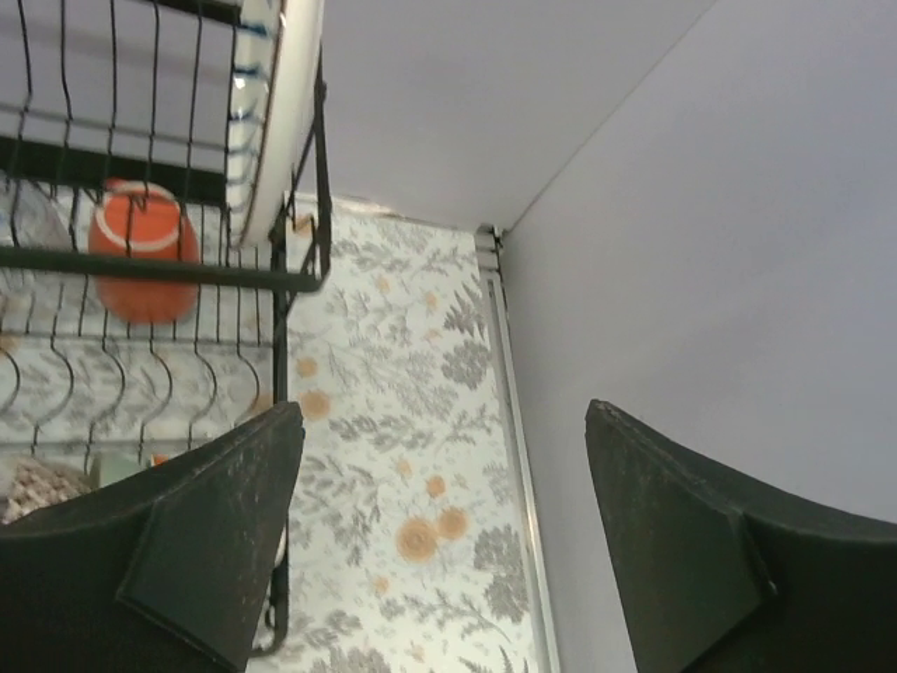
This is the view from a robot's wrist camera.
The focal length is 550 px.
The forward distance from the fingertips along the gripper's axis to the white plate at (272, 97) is 126 mm.
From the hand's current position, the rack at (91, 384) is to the left.
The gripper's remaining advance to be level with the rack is 184 mm.
